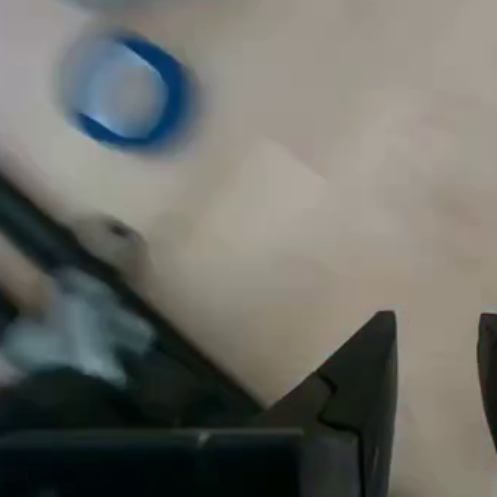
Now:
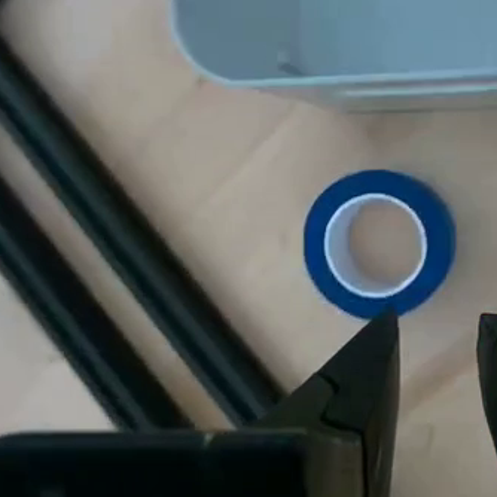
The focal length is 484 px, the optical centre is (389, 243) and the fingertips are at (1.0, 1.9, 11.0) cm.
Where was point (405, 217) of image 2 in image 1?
[149, 73]
